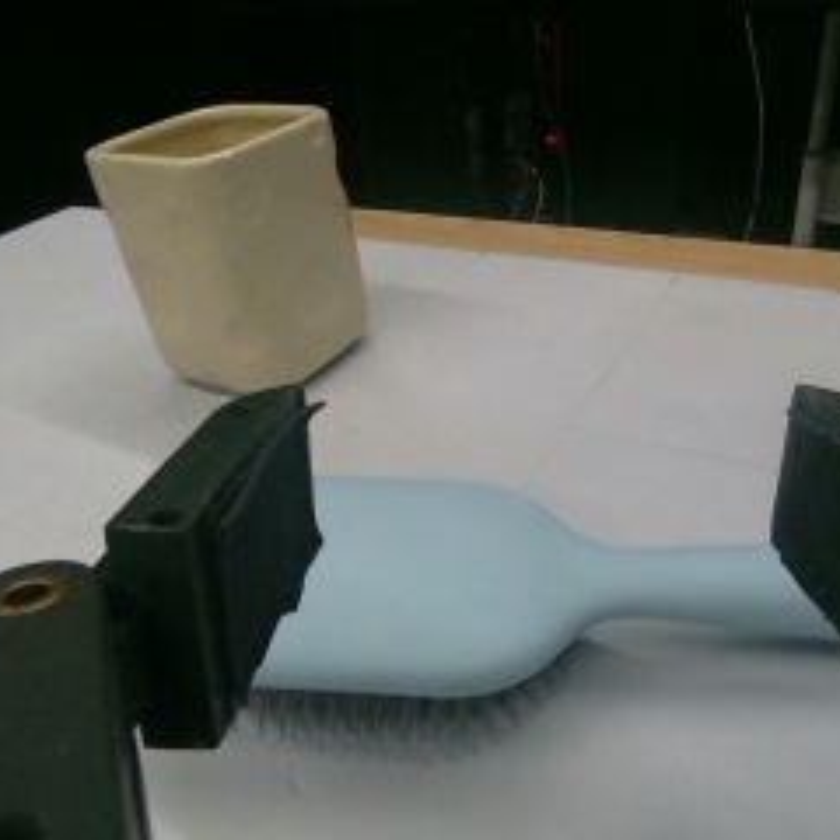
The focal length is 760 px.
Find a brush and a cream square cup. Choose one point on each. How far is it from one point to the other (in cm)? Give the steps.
Brush: at (456, 586), depth ~ 18.2 cm
Cream square cup: at (222, 194), depth ~ 27.9 cm
Gap in the image plane ~ 15.2 cm
Depth gap = 27.9 - 18.2 = 9.7 cm
Distance = sqrt(gap in the image plane**2 + depth gap**2) = sqrt(15.2**2 + 9.7**2) = 18.0 cm
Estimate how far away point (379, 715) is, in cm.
19.7
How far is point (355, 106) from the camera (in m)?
1.608
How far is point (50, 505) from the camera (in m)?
0.288
